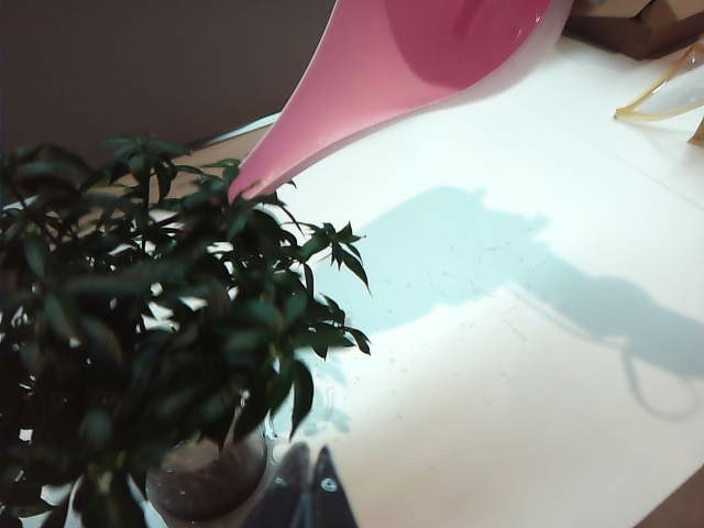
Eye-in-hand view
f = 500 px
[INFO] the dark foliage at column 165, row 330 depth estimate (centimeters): 21.3
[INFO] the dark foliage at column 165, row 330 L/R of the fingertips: left
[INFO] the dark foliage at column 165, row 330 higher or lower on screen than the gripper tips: higher
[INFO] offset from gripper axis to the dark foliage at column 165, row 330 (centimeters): 7.5 left; 4.8 down
